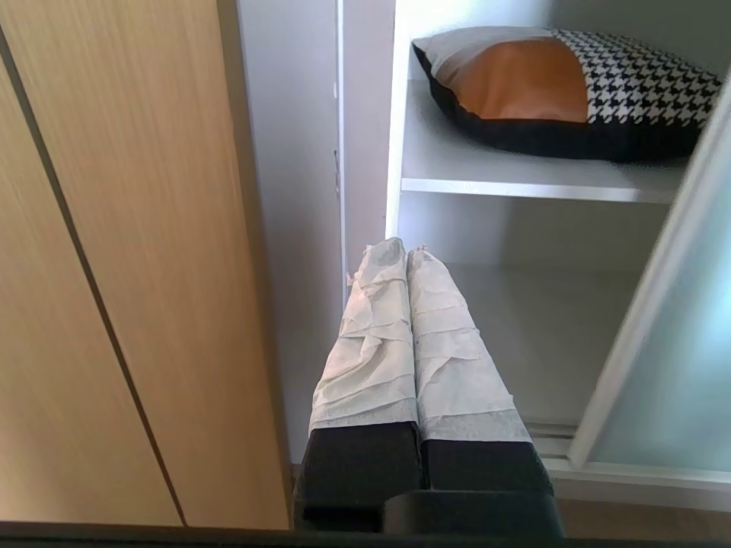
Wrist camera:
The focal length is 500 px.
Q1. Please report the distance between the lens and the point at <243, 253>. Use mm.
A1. I'd estimate 449 millimeters.

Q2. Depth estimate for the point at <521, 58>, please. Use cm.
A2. Around 66.3 centimeters.

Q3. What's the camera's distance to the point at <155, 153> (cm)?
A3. Close to 39.3 centimeters.

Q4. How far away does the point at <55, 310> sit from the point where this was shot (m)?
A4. I'd estimate 0.496 meters.

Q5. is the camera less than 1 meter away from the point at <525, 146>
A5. Yes.

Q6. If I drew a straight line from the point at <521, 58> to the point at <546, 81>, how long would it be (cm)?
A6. I get 4.7 centimeters.

